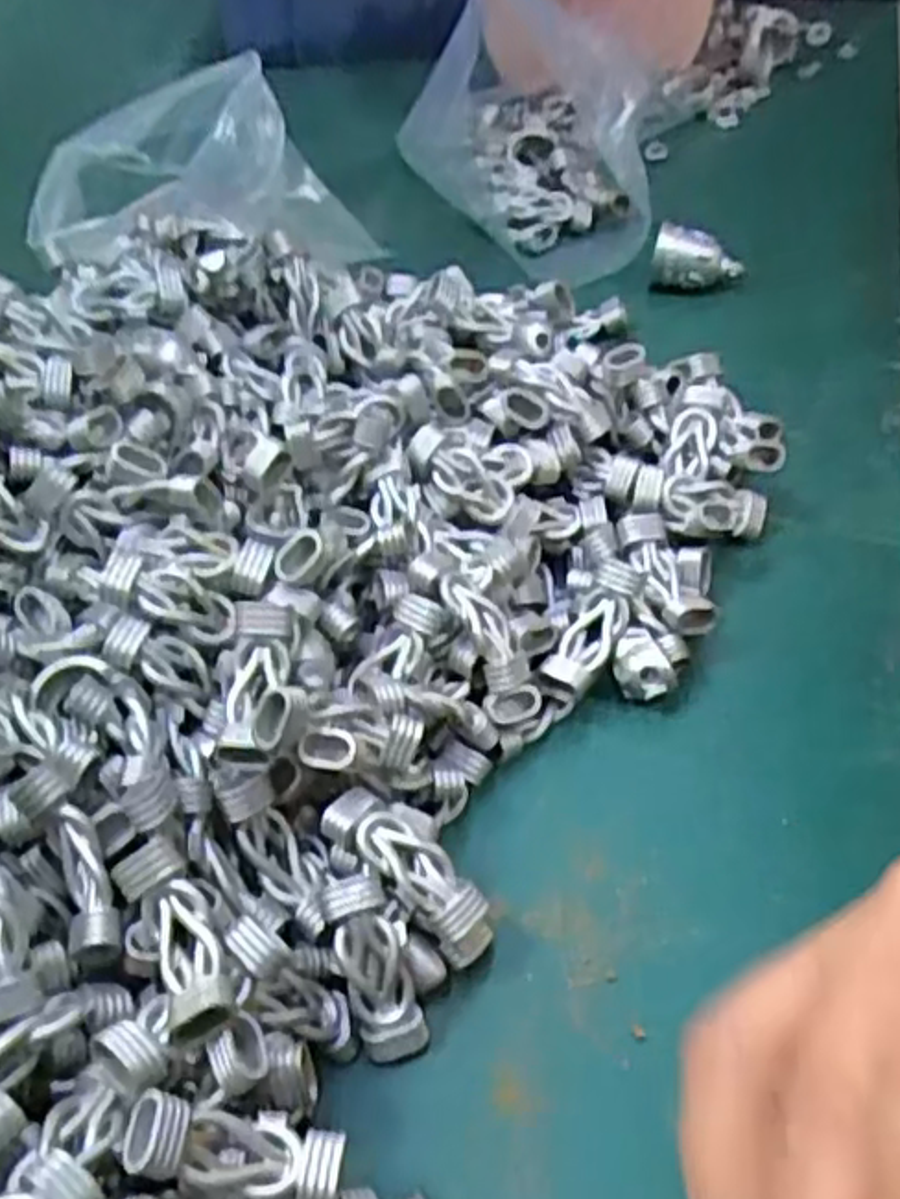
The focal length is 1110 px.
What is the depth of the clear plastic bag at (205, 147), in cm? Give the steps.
Opposite edges: (26, 240), (374, 240)
Actual span ~ 14.9 cm
Span in pixels = 374 - 26 = 348 px
Distance = focal length * actual span / span in pixels = 1110 * 14.9 / 348 = 47.5 cm
